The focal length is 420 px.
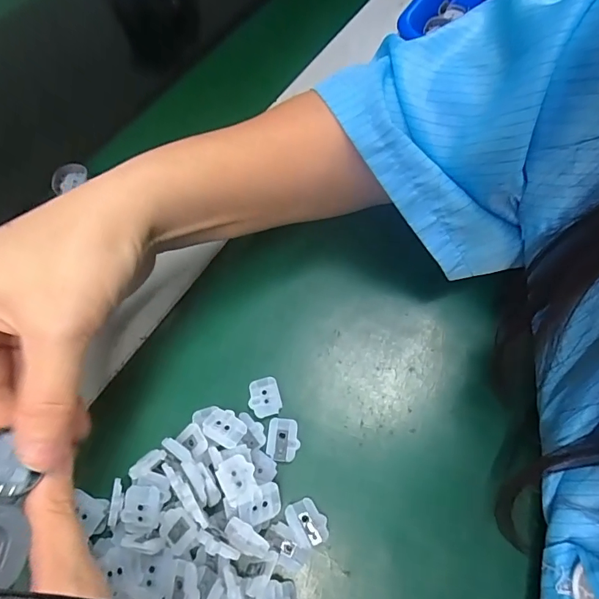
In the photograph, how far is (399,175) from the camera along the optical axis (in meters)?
0.221

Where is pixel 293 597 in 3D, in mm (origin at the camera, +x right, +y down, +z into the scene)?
(-3, 136, 193)

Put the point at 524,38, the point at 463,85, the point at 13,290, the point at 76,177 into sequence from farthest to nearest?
the point at 76,177
the point at 463,85
the point at 524,38
the point at 13,290

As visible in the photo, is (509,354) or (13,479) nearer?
(13,479)

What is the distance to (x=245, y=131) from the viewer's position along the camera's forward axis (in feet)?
0.680

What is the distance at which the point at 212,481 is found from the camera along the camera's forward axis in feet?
0.660

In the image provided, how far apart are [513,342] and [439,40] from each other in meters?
0.171

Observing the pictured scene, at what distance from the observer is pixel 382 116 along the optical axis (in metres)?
0.213

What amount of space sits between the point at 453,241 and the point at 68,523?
22.0 cm

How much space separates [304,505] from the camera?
0.210 meters

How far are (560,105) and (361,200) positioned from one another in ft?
0.354

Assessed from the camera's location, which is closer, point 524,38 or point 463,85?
point 524,38

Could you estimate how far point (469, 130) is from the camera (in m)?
0.213

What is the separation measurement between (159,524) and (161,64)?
121.6 centimetres

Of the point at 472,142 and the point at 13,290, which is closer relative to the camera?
the point at 13,290

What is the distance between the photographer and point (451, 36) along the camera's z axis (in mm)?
228

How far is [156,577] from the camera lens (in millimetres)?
192

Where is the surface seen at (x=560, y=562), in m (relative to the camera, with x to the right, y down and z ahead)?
(0.107, 0.108, 0.174)

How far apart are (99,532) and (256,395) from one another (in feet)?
0.322

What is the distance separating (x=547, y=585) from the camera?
17.7 centimetres

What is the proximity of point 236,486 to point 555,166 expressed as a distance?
20.8 cm

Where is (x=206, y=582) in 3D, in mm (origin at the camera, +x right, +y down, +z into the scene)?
(-41, 126, 189)

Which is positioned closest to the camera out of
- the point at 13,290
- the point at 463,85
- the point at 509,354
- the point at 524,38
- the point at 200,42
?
the point at 13,290
